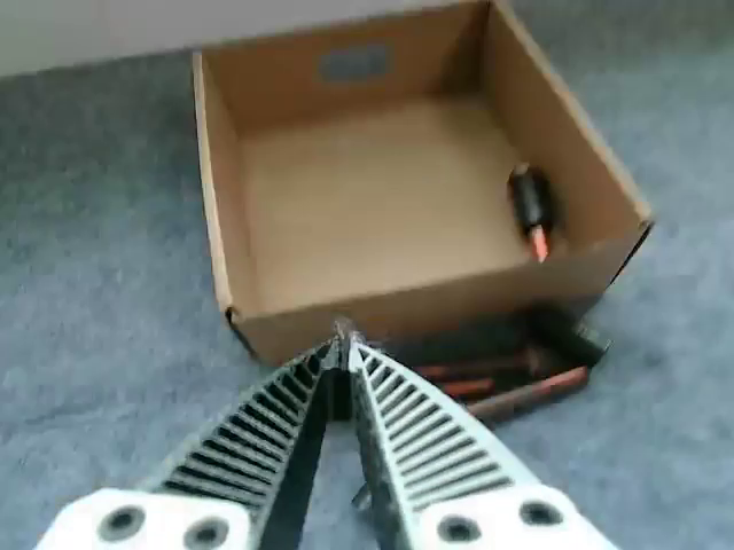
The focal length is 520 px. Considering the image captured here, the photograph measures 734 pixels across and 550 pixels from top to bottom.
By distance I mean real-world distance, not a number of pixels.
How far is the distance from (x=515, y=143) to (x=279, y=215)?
150 mm

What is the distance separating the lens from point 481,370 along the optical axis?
0.24 m

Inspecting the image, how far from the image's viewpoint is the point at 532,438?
0.23 metres

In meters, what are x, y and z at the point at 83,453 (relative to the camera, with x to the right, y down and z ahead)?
(-0.131, 0.083, 0.240)

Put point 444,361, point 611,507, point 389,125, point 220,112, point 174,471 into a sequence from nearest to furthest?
1. point 174,471
2. point 611,507
3. point 444,361
4. point 220,112
5. point 389,125

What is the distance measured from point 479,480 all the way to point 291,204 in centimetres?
24.6

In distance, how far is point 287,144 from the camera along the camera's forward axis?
333 mm

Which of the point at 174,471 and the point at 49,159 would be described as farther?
the point at 49,159

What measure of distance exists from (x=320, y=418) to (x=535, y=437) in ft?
0.49

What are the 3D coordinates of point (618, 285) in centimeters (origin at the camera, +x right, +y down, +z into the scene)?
(12.8, 0.6, 26.3)

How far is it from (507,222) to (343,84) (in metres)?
0.14

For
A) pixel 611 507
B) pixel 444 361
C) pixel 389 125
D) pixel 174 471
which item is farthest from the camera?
pixel 389 125

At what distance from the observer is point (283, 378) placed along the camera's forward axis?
110 mm

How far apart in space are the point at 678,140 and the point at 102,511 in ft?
1.13

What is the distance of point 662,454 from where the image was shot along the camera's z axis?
21.9 cm

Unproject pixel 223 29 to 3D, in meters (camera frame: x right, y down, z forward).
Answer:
(-0.114, -0.196, 0.414)

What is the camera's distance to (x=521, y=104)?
0.30m

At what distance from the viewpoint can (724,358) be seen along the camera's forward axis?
0.782 feet

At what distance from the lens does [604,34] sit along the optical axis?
36.4 centimetres

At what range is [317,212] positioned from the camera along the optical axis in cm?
30.2

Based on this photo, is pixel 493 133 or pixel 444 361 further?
pixel 493 133

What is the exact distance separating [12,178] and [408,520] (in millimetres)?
372

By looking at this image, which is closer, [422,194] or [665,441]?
[665,441]
